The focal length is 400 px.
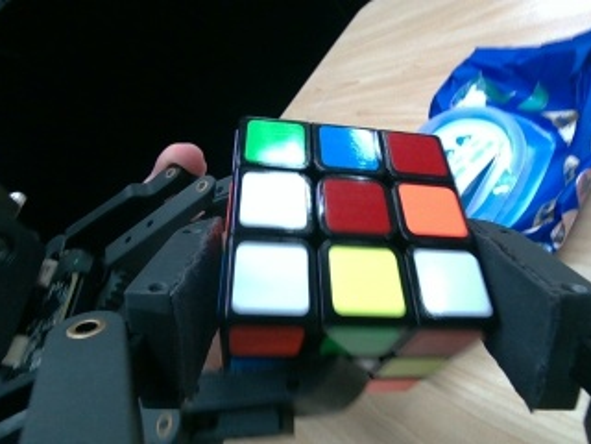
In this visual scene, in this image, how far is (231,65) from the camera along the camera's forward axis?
3.565 ft

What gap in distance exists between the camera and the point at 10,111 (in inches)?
31.82

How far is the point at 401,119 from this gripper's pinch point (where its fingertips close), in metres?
0.281

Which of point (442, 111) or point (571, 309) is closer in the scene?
point (571, 309)

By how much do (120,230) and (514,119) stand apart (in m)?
0.227

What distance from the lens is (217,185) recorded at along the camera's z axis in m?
0.149

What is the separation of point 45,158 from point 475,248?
3.121 feet

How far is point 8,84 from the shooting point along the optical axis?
2.645 ft

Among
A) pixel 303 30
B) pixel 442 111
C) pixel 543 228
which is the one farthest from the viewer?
pixel 303 30

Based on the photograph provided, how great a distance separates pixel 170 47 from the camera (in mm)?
988

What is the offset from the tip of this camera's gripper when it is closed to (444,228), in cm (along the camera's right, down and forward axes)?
(2.2, -0.7, -1.9)

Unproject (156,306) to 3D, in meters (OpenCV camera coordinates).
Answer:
(-0.022, 0.014, 0.065)

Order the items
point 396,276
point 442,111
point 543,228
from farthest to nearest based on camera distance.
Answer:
point 442,111 > point 543,228 > point 396,276

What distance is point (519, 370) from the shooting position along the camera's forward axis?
0.075m

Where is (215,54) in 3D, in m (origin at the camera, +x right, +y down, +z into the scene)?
(-0.210, -0.439, 1.057)

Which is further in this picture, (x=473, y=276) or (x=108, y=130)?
(x=108, y=130)

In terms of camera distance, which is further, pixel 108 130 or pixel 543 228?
pixel 108 130

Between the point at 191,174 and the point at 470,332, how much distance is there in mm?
122

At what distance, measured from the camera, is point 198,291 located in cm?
7.7

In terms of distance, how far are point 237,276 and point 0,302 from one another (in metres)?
0.082

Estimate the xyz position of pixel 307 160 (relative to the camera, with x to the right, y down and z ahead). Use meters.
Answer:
(0.003, -0.016, 0.101)

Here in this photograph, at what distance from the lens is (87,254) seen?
0.143m

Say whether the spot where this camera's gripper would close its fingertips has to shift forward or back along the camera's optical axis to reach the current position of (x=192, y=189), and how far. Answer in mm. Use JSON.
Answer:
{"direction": "forward", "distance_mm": 37}

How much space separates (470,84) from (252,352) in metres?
0.258

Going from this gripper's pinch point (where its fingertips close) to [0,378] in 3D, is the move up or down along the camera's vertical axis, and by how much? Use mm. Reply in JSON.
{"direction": "down", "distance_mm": 39}

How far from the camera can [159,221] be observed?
14.6cm

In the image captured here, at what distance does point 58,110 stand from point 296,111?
0.608 m
